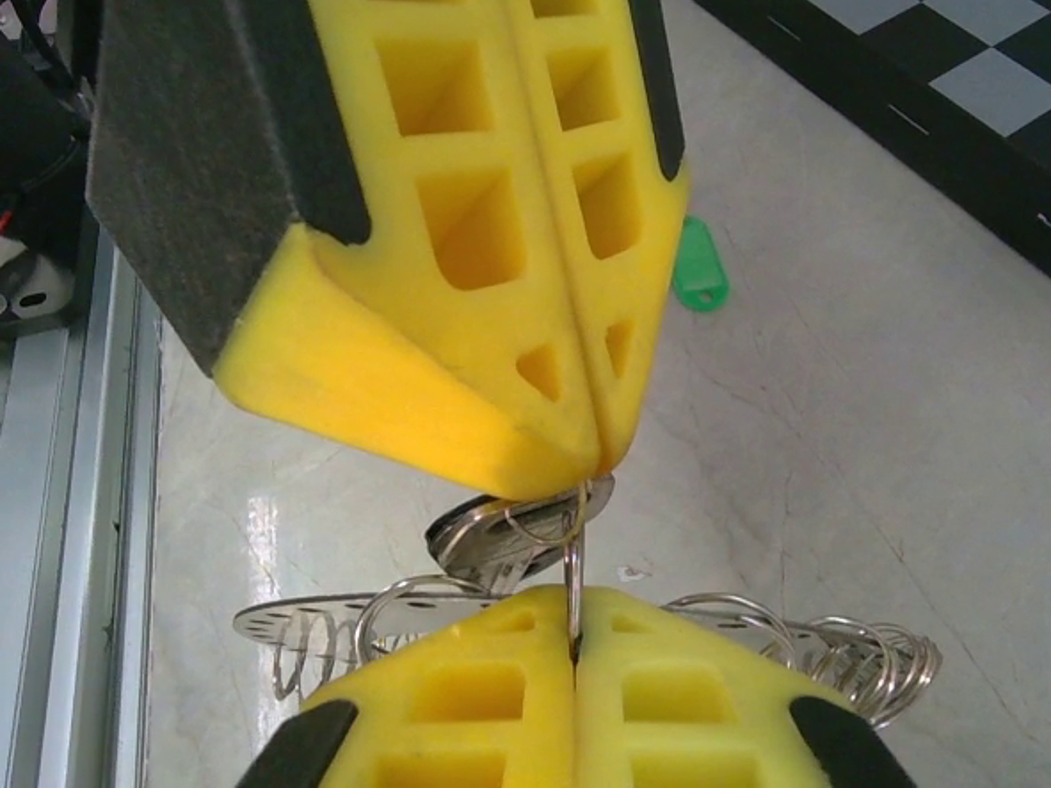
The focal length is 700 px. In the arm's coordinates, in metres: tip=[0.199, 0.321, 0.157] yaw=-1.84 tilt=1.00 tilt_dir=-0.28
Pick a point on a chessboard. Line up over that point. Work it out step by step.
Chessboard: at (978, 50)
Going straight down, the gripper lands at: (569, 715)
Gap right in the image ≈ 0.182 m
Gap up in the image ≈ 0.254 m
Image right, in the arm's axes = (cos(yaw), sin(yaw)) = (cos(-1.84), sin(-1.84)) = (-0.266, -0.964)
Image up, in the arm's axes = (-sin(yaw), cos(yaw)) = (0.964, -0.266)
Move = gap right × image right + gap up × image up = 0.182 × (-0.266, -0.964) + 0.254 × (0.964, -0.266) = (0.196, -0.243) m
Goal = tip + move = (0.199, 0.321) + (0.196, -0.243) = (0.395, 0.078) m
Distance to move = √(0.196² + (-0.243)²) = 0.312 m
Lined up before the move (within 0.02 m)? 0.312 ≥ 0.02, so no
